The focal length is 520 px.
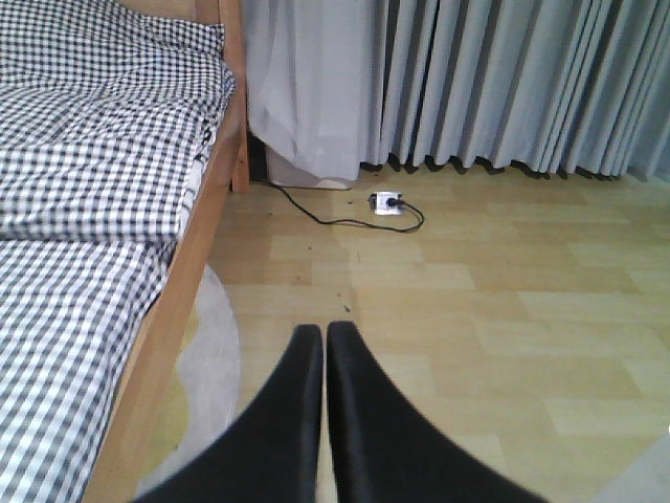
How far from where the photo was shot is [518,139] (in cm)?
208.9

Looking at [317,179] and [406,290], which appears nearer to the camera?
[406,290]

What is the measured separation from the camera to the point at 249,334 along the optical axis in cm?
135.4

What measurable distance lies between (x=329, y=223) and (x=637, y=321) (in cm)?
96.0

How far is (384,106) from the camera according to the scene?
1.97m

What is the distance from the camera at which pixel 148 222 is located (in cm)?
84.3

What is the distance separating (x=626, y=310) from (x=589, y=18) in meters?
1.01

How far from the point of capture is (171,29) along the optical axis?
1562mm

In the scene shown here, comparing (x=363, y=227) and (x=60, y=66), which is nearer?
(x=60, y=66)

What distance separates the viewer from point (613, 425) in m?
1.17

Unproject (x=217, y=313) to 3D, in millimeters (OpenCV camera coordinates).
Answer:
(-285, 226, 1394)

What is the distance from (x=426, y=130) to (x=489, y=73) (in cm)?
29.8

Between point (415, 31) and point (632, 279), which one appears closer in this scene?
point (632, 279)

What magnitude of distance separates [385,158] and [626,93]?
920 mm

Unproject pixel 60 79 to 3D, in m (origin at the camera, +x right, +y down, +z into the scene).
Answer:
(-0.649, -0.371, 1.288)

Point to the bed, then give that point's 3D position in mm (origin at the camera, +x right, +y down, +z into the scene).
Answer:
(94, 189), at (-375, -66, 855)

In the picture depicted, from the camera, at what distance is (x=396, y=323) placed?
1410 millimetres

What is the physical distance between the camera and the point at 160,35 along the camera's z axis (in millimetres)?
1554
